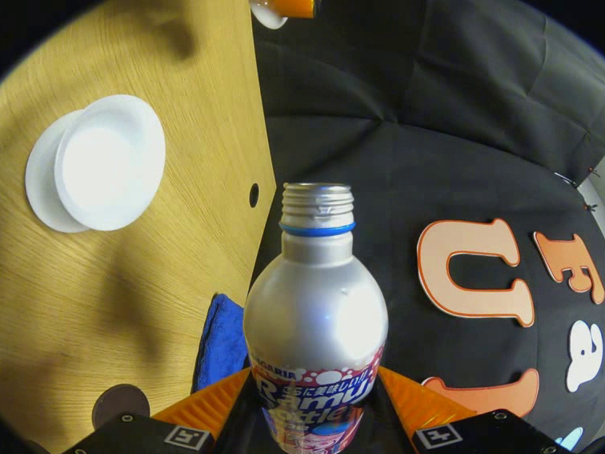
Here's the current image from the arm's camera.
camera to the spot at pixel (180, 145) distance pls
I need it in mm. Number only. 314
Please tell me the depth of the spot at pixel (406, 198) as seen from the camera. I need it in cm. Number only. 60.8
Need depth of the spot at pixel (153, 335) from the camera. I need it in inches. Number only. 10.2
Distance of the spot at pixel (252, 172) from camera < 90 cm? Yep
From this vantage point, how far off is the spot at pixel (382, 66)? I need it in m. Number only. 0.614
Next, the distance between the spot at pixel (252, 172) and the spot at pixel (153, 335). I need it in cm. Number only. 44.1
